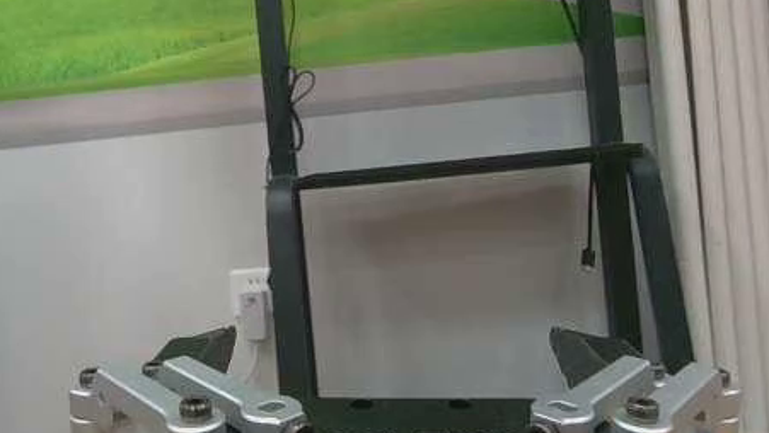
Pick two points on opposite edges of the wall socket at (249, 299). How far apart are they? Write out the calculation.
Real size ~ 12.2 cm
Edge pixels: (248, 270), (252, 340)
Apparent size = sqrt((252 - 248)**2 + (340 - 270)**2) = 70 px
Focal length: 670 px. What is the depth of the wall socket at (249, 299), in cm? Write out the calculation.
Distance from the camera = focal length * real size / apparent size = 670 * 12.2 / 70 = 116.8 cm
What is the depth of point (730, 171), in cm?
102.7
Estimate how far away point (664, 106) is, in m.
1.064
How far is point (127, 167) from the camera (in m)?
1.194
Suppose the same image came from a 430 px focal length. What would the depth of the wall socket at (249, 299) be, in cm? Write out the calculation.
Distance from the camera = focal length * real size / apparent size = 430 * 12.2 / 70 = 74.9 cm
